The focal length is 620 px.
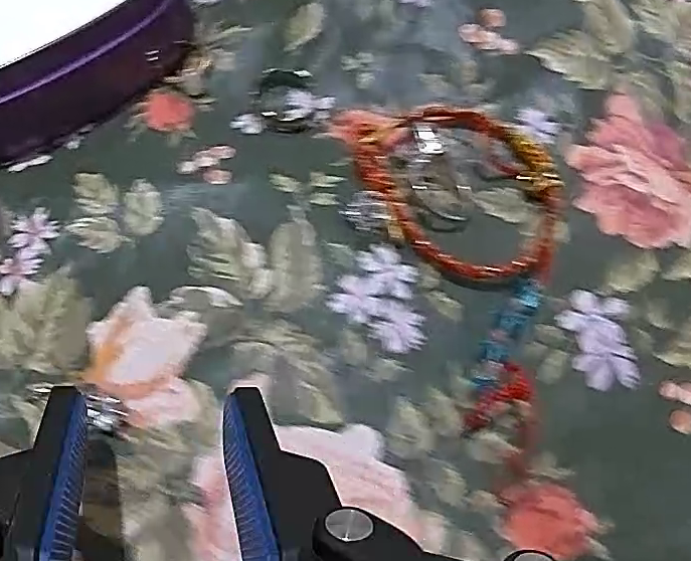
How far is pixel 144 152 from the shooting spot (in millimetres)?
170

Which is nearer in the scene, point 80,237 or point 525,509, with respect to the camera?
point 525,509

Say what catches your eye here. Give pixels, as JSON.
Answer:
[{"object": "orange braided bracelet", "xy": [459, 183]}]

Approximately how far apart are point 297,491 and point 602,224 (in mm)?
126

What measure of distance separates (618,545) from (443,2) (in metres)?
0.166

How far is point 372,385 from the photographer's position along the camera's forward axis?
0.473 feet

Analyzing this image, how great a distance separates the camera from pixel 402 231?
165 millimetres

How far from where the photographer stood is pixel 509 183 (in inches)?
7.16

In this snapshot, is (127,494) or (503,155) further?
(503,155)

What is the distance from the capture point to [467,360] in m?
0.150

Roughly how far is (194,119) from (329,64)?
48 millimetres

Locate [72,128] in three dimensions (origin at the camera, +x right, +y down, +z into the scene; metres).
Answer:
(-0.082, -0.047, 0.173)

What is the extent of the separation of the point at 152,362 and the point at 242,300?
1.06 inches

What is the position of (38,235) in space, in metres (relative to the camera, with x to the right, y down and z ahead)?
(-0.082, -0.012, 0.153)

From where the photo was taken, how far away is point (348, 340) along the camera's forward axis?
0.149 metres

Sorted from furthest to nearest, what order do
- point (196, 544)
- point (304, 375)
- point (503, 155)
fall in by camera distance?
point (503, 155) > point (304, 375) > point (196, 544)

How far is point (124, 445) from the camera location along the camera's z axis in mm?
129

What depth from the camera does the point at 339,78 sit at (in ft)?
0.633
